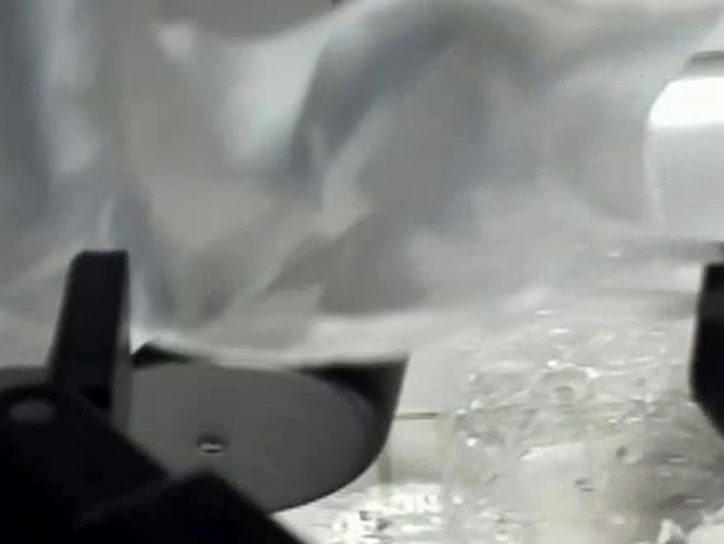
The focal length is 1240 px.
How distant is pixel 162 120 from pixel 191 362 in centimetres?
5.0

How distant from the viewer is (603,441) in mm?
322

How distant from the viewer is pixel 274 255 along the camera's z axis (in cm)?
22.5

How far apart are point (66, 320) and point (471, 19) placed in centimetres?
11.0

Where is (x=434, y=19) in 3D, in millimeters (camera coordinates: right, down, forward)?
(13, -45, 221)

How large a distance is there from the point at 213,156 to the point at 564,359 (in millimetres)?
120

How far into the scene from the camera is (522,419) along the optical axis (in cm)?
32.1

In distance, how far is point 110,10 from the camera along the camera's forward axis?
21.6 centimetres

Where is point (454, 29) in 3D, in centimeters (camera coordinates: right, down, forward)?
(1.6, -4.3, 22.1)

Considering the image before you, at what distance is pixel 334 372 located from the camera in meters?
0.250

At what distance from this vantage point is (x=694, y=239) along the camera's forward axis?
27.1 centimetres

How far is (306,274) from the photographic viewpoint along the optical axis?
0.743 feet

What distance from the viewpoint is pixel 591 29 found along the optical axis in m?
0.227

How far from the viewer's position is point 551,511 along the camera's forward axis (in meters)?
0.325

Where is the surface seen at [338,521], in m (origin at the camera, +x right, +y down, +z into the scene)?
(-0.007, 0.068, 0.351)

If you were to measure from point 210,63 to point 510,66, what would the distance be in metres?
0.055

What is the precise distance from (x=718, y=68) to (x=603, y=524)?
5.02 inches
